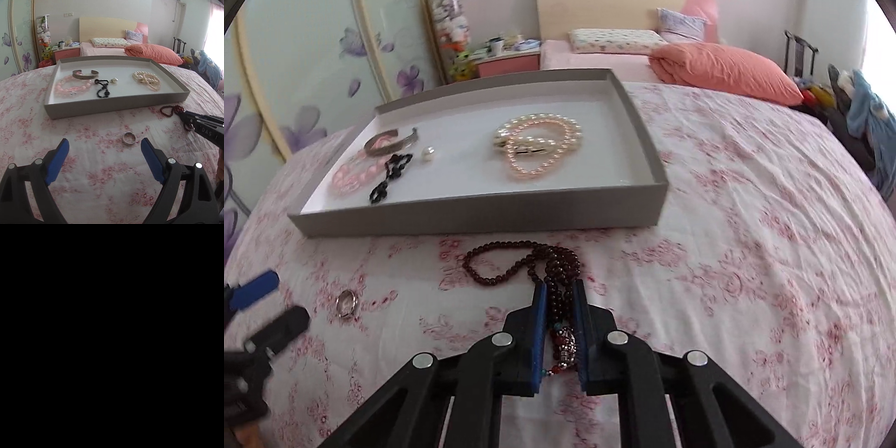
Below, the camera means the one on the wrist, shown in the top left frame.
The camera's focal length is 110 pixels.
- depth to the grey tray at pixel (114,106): 175 mm
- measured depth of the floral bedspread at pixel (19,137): 123 mm
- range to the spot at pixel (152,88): 247 mm
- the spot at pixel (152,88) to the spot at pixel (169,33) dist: 3059 mm
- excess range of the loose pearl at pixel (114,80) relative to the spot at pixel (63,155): 153 mm
